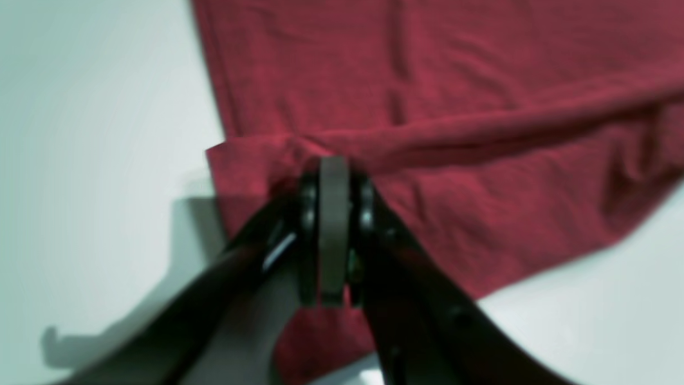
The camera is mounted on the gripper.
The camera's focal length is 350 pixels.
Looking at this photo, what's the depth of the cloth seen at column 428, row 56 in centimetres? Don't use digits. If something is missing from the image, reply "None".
nineteen centimetres

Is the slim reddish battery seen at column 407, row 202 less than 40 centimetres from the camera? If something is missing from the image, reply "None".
None

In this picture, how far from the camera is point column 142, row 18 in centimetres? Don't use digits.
eighteen centimetres

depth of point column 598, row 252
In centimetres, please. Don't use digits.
sixteen centimetres

